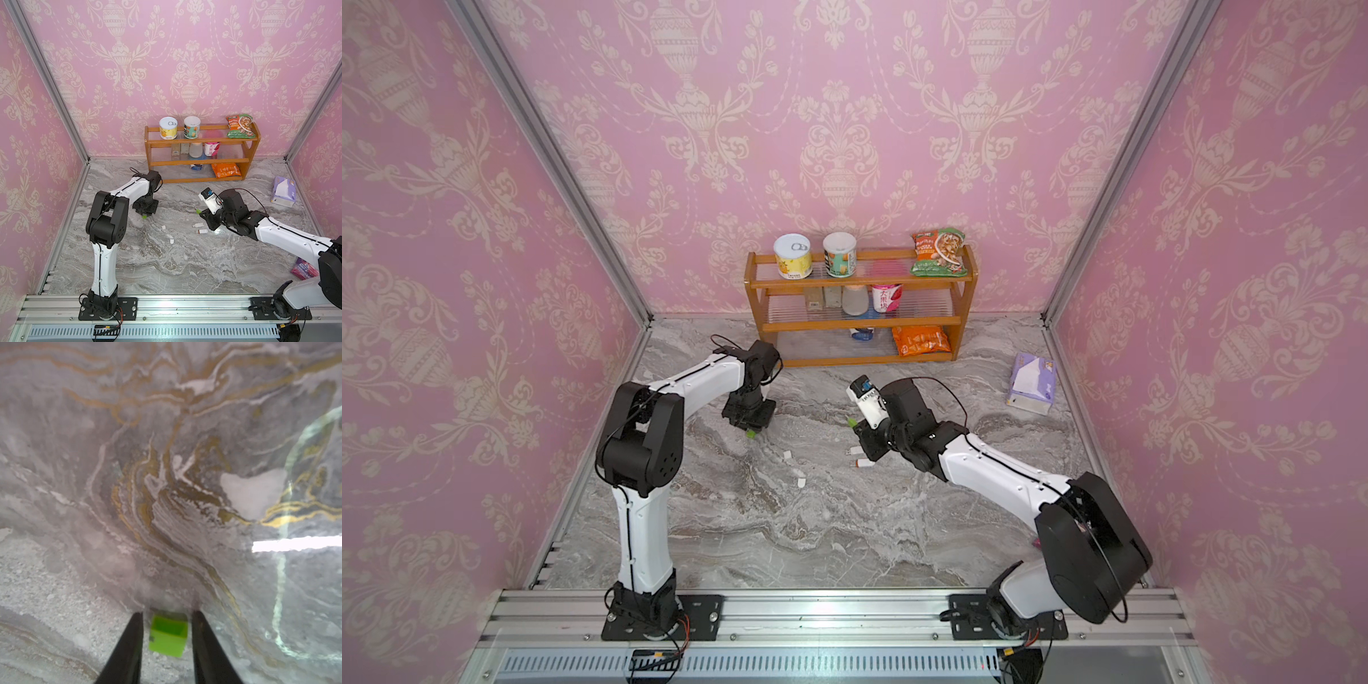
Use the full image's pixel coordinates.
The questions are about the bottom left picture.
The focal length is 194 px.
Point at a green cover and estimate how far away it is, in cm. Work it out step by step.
Location: (168, 635)
Edge pixels: (150, 632), (186, 639)
Span in the image = √((186 − 150)² + (639 − 632)²) = 37 px
Real span ≈ 1.8 cm
Distance = focal length × real span / span in the image = 194 × 1.8 / 37 = 9.4 cm
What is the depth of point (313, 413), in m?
0.056
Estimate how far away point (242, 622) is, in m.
0.093
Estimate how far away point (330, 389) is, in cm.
5.3
